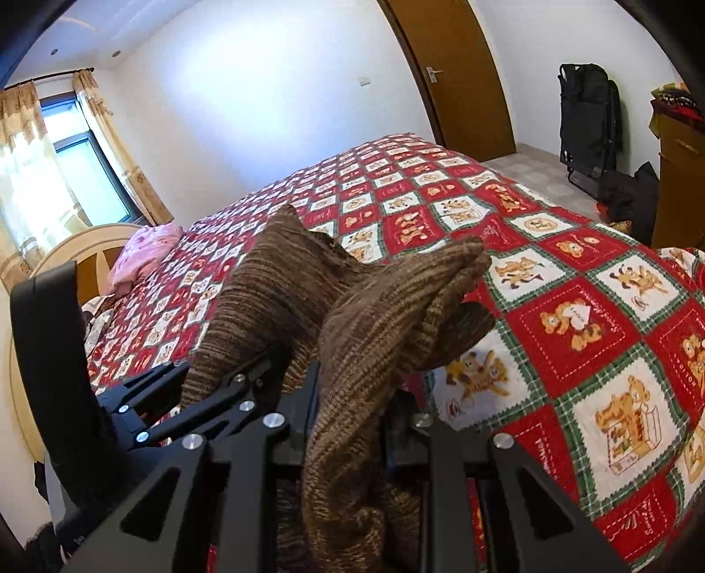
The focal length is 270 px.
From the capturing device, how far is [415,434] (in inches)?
2.83

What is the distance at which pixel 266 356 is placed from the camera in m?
0.155

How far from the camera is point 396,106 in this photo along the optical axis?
1880 mm

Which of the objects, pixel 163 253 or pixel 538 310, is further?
pixel 163 253

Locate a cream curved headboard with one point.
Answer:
(65, 251)

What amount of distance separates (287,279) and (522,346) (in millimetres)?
189

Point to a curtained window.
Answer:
[65,145]

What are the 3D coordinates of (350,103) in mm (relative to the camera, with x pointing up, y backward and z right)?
(1694, -1862, 55)

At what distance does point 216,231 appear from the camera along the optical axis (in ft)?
3.539

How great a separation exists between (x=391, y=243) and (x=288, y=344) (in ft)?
1.013

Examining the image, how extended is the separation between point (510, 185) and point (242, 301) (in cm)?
53.5

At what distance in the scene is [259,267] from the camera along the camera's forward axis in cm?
17.8

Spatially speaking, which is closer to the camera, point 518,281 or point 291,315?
point 291,315

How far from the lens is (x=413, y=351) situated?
3.46 inches

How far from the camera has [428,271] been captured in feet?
0.331

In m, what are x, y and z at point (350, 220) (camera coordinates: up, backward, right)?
(0.178, -0.573, 0.012)

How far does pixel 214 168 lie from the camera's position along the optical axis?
2.070 meters

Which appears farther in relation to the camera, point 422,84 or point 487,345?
point 422,84

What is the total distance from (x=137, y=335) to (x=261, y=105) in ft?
7.013
